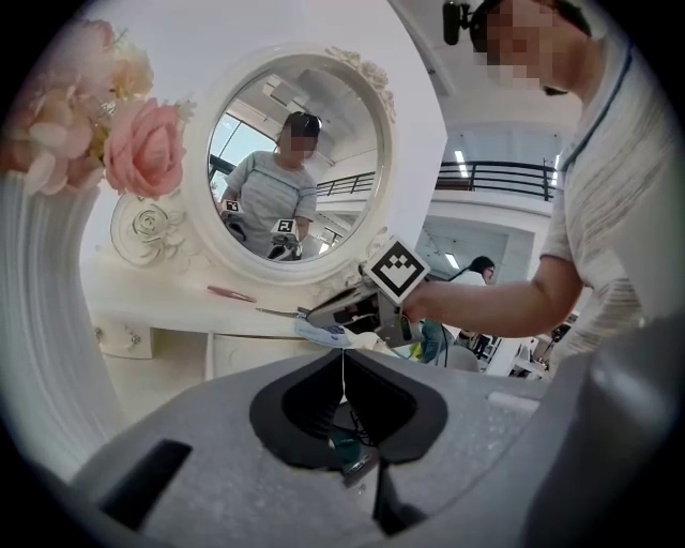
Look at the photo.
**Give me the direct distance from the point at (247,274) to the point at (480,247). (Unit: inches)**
approx. 169.5 in

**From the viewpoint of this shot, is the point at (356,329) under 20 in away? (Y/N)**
Y

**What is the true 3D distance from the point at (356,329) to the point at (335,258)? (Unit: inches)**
approx. 9.1 in

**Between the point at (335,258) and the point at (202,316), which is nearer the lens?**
the point at (202,316)

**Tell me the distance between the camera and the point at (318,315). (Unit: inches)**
approx. 9.4 in

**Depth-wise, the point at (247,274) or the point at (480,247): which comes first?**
the point at (247,274)

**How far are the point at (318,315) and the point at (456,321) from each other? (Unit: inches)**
approx. 8.2 in

